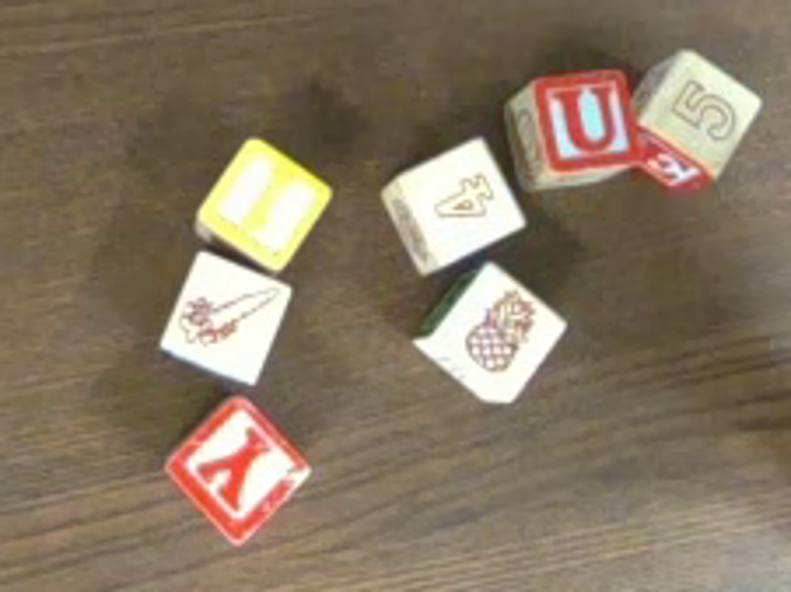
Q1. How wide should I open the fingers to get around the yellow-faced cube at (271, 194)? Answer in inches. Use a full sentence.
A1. Edge to edge, the yellow-faced cube at (271, 194) spans 1.2 inches.

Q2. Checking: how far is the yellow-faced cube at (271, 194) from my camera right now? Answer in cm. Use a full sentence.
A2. The yellow-faced cube at (271, 194) sits 33.8 centimeters from the camera.

